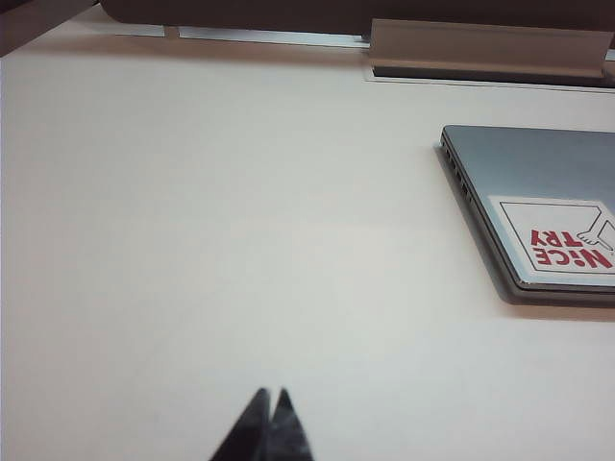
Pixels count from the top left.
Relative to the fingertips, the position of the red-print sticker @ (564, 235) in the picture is higher.
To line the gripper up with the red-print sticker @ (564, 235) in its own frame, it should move 18.8 cm to the right and 7.8 cm down.
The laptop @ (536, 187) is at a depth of 36.9 cm.
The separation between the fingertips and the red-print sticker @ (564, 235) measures 29.6 cm.
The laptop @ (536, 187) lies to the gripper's right.
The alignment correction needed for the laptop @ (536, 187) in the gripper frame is 19.3 cm to the right and 6.7 cm down.
